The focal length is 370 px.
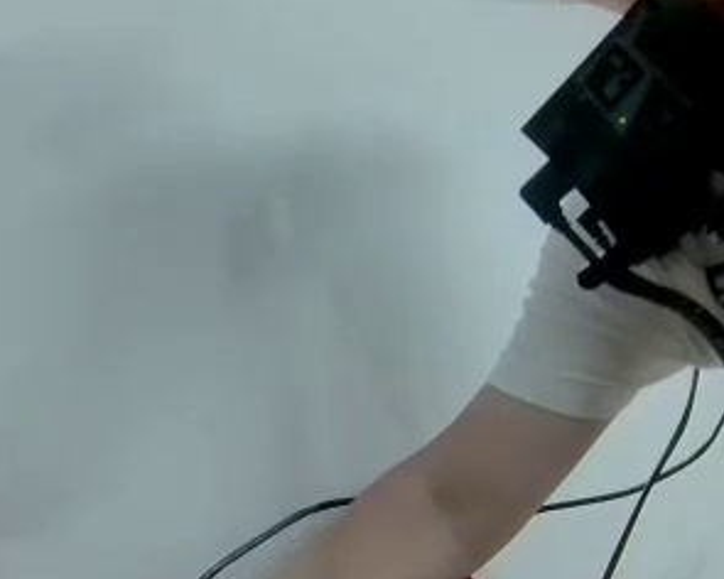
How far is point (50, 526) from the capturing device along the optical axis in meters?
0.211

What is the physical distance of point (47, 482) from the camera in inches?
8.81

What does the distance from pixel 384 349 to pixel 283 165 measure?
208 mm

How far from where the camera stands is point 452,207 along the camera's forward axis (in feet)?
1.511

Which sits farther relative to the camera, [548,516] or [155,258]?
[548,516]

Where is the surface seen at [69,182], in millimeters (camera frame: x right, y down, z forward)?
(-251, -118, 284)

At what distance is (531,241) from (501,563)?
1.400ft

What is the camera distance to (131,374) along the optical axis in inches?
10.95

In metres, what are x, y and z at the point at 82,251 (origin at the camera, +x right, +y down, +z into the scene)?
(-0.237, -0.050, 0.277)

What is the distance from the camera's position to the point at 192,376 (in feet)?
0.984

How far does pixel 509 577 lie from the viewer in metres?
0.426

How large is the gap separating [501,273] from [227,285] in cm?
32.3

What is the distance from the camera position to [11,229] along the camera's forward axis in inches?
9.96

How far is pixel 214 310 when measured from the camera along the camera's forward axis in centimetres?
32.0

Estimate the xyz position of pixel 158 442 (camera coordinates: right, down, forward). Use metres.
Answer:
(-0.180, 0.130, 0.276)

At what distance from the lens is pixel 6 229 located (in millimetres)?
251

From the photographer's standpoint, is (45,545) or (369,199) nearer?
(45,545)

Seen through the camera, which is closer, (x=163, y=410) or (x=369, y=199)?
(x=163, y=410)

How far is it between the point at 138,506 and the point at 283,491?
0.144 metres

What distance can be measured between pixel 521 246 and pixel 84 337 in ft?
1.655

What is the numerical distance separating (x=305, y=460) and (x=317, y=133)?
33.4cm
